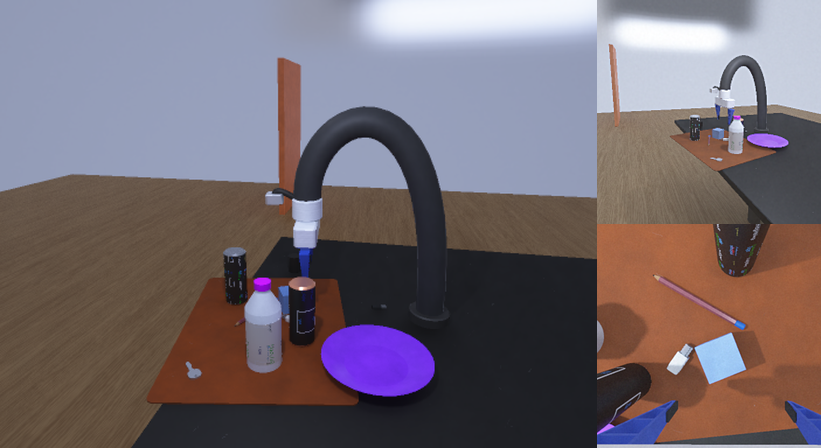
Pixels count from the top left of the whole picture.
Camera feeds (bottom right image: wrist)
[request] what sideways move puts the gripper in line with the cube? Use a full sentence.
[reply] To be in line with the cube, the fingertips should slide 1.3cm to the left.
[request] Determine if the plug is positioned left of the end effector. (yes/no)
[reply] Yes
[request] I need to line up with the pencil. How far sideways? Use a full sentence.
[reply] The side-to-side move that centers the gripper on the pencil is 4.4cm to the left.
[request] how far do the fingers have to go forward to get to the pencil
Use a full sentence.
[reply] The fingertips would draw even with the pencil after a forward move of 7.4cm.
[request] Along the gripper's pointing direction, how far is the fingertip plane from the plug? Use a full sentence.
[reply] The approach depth from the fingertips to the plug is about 7.1cm.
